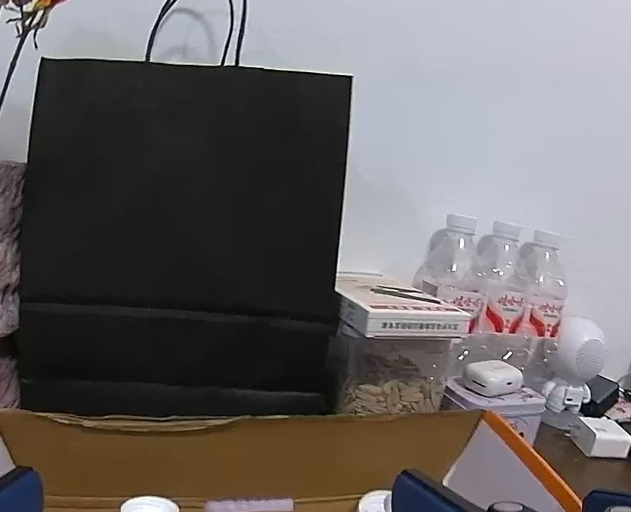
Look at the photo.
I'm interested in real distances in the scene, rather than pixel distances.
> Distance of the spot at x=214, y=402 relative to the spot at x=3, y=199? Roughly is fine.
The spot at x=3, y=199 and the spot at x=214, y=402 are 0.24 metres apart.
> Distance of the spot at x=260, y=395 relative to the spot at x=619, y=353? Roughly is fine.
The spot at x=619, y=353 and the spot at x=260, y=395 are 0.56 metres apart.
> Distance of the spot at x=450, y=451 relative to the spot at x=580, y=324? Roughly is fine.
The spot at x=580, y=324 and the spot at x=450, y=451 are 0.34 metres apart.
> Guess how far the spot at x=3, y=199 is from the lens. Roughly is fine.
The spot at x=3, y=199 is at a depth of 0.37 metres.
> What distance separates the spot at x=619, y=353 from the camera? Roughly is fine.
From the lens, the spot at x=619, y=353 is about 0.69 metres away.
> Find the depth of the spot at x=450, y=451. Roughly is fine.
The spot at x=450, y=451 lies at roughly 0.35 metres from the camera.
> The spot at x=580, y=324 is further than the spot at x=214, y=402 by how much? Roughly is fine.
From the camera, the spot at x=580, y=324 is more distant than the spot at x=214, y=402 by 0.18 metres.
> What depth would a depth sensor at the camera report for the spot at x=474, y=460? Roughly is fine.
From where the picture was taken, the spot at x=474, y=460 is about 0.34 metres away.
